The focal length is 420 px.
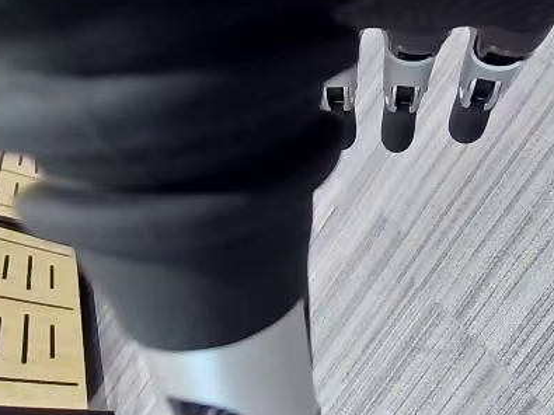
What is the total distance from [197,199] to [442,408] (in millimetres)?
751

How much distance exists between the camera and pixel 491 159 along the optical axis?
71.5cm

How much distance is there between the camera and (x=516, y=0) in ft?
0.237

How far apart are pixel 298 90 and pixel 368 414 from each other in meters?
0.847

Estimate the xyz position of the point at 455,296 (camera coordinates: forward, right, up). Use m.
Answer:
(0.708, 0.310, -0.155)

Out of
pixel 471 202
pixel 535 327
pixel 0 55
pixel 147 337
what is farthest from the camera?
pixel 471 202

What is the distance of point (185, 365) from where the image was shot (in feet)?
0.247

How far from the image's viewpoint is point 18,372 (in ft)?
5.733

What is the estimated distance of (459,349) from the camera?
676mm

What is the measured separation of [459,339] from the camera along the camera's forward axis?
68.1cm

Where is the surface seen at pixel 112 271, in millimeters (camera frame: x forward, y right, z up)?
(70, -25, -10)

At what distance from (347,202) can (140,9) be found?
0.953 metres

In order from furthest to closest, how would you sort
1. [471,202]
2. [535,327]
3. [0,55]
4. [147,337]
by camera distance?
[471,202]
[535,327]
[147,337]
[0,55]

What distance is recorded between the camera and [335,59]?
0.210 ft

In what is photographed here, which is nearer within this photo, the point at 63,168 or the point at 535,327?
the point at 63,168

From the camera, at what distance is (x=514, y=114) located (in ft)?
2.294

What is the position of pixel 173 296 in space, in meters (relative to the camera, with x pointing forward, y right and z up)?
(0.071, -0.016, -0.014)

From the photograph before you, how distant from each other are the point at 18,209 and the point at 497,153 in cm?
77.5

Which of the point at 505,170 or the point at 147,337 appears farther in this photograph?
the point at 505,170

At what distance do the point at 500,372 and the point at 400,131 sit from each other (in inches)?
23.26

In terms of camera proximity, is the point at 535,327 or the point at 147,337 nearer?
the point at 147,337

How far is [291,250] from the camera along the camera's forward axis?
74mm
